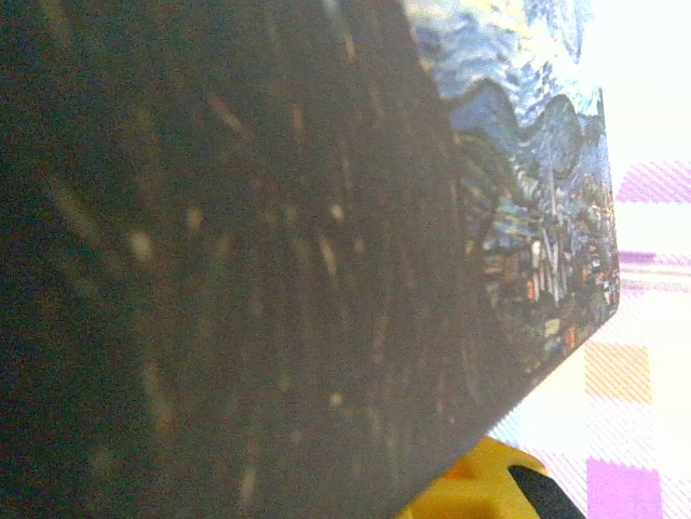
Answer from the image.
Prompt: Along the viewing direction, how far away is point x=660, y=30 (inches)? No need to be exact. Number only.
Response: 15

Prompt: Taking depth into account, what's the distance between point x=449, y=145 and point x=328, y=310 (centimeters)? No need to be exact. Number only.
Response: 3

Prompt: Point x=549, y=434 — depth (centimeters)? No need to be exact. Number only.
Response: 63

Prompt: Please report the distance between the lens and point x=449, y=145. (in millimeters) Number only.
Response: 60

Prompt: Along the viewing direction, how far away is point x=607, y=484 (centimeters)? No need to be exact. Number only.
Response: 59

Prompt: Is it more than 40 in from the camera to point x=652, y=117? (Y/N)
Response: N

